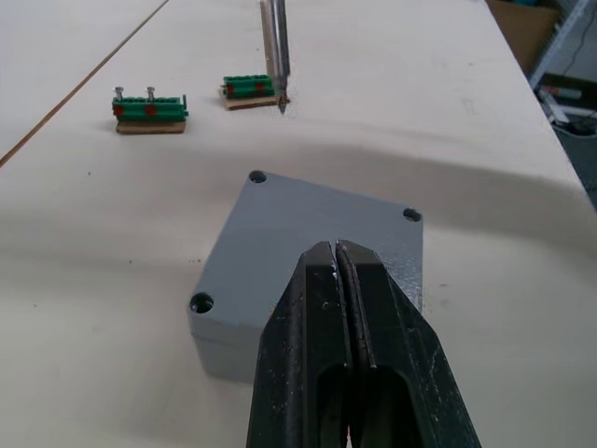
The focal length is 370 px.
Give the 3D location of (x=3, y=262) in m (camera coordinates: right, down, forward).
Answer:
(-0.146, 0.020, 0.179)

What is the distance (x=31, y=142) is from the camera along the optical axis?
234 mm

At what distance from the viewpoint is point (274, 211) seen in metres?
0.145

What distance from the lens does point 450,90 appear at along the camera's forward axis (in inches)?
13.58

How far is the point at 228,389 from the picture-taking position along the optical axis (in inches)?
5.97

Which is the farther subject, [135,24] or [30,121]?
[135,24]

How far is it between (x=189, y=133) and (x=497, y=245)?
21.4cm

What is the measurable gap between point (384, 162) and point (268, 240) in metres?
0.153

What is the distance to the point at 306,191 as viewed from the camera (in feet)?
0.507

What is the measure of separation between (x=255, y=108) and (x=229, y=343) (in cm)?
20.4

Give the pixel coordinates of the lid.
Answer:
[308,245]

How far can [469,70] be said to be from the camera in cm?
38.0

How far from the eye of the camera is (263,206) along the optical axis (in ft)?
0.479

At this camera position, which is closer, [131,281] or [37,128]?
[131,281]

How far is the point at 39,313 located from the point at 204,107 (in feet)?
0.576

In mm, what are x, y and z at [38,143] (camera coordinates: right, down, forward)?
(-168, -51, 234)

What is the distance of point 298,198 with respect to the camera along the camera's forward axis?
152 millimetres

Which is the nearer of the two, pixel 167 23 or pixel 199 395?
pixel 199 395
